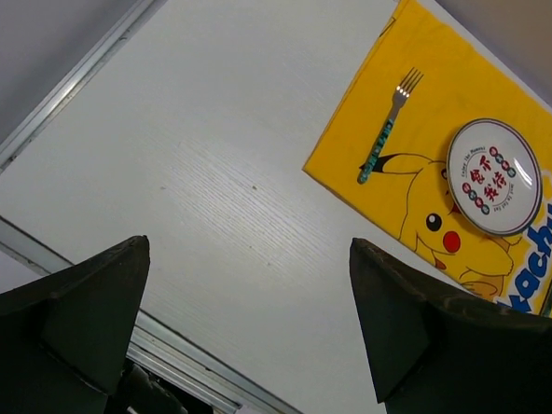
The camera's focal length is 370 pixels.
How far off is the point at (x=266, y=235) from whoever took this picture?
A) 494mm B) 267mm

A) 494mm

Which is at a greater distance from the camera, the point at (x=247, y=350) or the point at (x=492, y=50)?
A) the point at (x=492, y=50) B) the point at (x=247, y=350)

A) the point at (x=492, y=50)

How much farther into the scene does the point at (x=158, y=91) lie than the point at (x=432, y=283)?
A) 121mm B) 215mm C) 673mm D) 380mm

D) 380mm

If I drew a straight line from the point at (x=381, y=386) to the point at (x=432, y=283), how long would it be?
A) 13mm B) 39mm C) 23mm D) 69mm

B) 39mm

